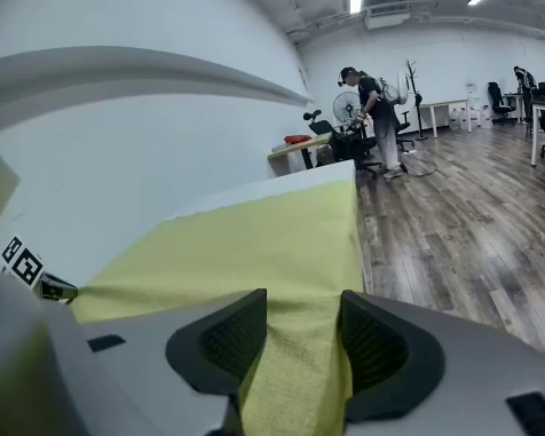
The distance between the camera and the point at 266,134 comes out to 5.6 ft.
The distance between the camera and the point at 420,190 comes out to 4.3 ft.
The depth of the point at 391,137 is 5.3 ft.
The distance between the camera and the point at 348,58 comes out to 9.7 ft.
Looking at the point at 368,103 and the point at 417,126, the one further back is the point at 417,126.
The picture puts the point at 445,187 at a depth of 3.8 ft.
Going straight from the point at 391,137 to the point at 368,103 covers 1.7 ft.
